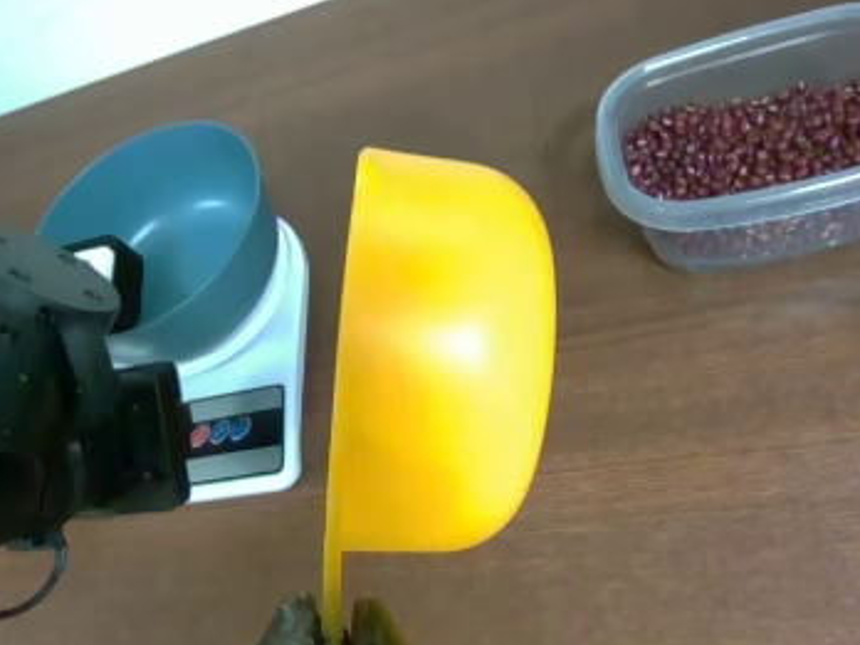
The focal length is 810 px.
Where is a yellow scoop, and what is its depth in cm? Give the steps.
Pixel: (446, 302)
Opposite edges: (335, 398), (545, 417)
Span in the image = sqrt((545 - 335)^2 + (417 - 398)^2) = 211 px
Actual span ≈ 2.7 cm
Depth = focal length * actual span / span in the image = 810 * 2.7 / 211 = 10.4 cm
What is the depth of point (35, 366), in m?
0.262
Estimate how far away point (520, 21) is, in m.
0.619
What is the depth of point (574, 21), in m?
0.595
